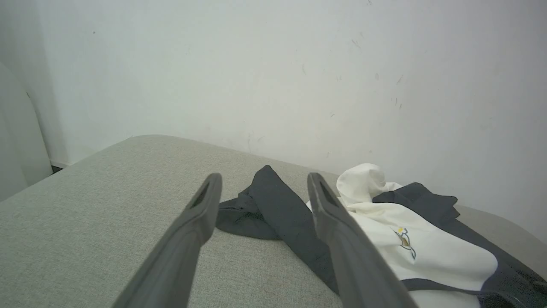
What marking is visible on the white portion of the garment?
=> A small colourful emblem
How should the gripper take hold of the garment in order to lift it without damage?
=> Pinch a fabric fold gently
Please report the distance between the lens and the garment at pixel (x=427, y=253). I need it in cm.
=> Approx. 25.8 cm.
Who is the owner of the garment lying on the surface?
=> The owner of the garment cannot be determined from this photo.
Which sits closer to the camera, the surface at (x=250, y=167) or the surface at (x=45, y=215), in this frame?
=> The surface at (x=45, y=215).
